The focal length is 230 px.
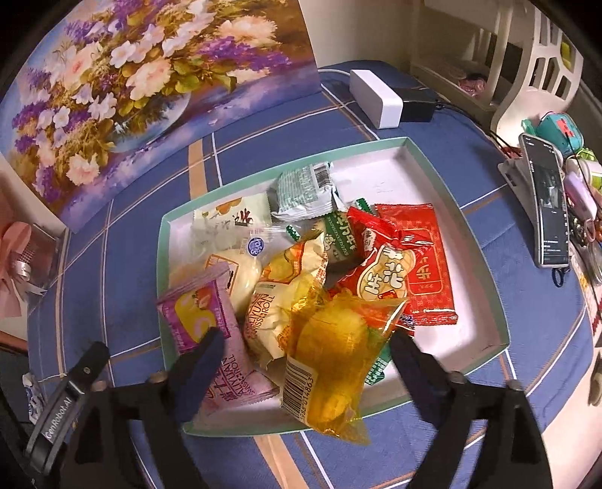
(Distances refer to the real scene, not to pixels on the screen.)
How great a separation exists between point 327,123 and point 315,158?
105 mm

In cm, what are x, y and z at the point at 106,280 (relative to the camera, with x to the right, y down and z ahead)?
(-30.5, 2.3, 25.7)

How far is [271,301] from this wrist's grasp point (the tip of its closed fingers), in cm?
3.1

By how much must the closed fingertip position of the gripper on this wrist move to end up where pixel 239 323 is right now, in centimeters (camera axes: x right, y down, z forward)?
(-4.8, 0.5, 2.7)

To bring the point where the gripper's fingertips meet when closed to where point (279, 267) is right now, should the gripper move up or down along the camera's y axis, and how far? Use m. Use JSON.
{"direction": "up", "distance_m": 0.035}

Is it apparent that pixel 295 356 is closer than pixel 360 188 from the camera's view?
Yes

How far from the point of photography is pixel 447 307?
0.539 feet

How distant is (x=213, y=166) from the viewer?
281mm

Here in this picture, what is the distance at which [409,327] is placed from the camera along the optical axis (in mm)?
149

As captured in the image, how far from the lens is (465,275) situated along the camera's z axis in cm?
17.8

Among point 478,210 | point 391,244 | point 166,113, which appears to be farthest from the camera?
point 166,113

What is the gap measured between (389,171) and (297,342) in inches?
8.09

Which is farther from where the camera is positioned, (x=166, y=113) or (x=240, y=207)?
(x=166, y=113)

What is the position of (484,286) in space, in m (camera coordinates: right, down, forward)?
(0.158, 0.019, 0.157)

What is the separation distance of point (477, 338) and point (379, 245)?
5.36 inches

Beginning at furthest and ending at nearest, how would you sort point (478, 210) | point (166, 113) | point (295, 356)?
point (166, 113)
point (478, 210)
point (295, 356)

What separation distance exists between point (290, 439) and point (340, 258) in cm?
16.4

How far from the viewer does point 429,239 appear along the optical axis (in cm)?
18.6

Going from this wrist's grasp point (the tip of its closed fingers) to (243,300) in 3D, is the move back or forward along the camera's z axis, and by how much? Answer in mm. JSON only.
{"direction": "forward", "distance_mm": 32}

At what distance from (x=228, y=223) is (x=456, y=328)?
0.235 meters

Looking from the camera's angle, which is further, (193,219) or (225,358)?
(193,219)

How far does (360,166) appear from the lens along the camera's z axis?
0.236 metres

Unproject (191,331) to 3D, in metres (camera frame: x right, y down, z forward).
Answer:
(-0.073, 0.043, 0.132)

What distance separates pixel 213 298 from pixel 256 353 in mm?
47

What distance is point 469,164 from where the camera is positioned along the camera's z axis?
220 mm

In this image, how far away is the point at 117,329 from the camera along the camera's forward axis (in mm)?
226

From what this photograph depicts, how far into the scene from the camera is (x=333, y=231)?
191mm
